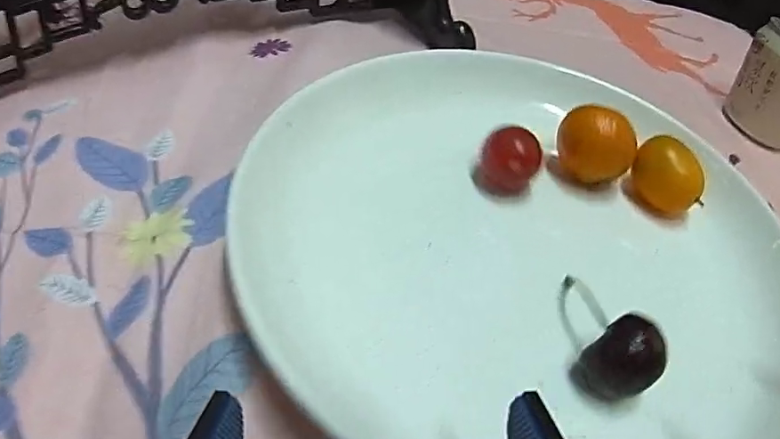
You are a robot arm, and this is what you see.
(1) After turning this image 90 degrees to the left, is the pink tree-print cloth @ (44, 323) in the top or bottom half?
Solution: Bottom.
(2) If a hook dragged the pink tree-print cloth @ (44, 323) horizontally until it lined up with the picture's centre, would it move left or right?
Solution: Right.
